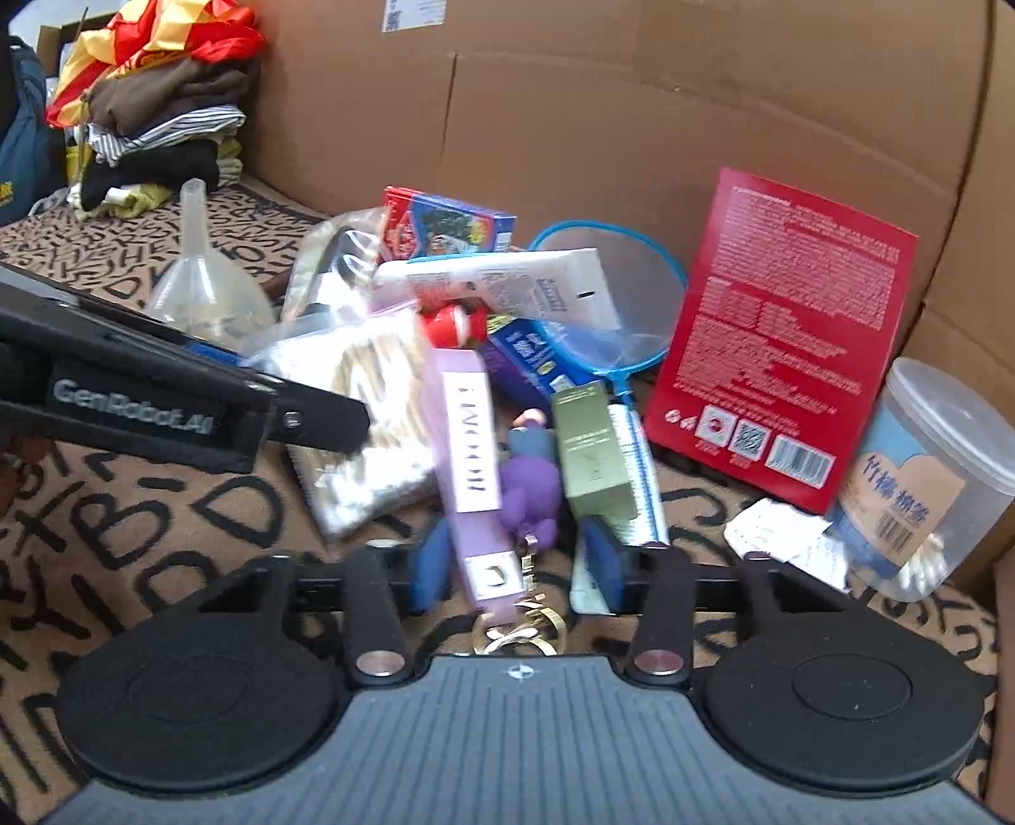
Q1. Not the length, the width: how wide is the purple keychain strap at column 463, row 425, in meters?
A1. Best guess: 0.020 m.

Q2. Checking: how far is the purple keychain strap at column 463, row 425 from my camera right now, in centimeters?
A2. It's about 16.2 cm away.

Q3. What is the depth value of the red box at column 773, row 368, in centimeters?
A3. 18.8 cm, roughly.

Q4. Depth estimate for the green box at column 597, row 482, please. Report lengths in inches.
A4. Depth: 6.3 in.

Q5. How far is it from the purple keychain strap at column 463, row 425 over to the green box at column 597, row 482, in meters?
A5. About 0.050 m apart.

